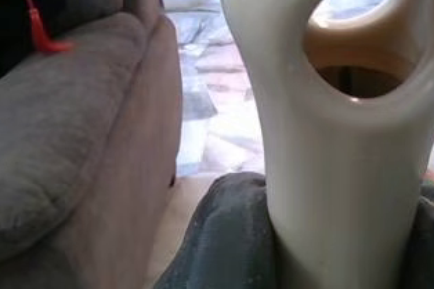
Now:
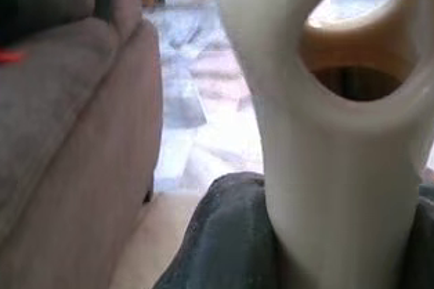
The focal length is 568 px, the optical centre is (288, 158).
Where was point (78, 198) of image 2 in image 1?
[129, 166]
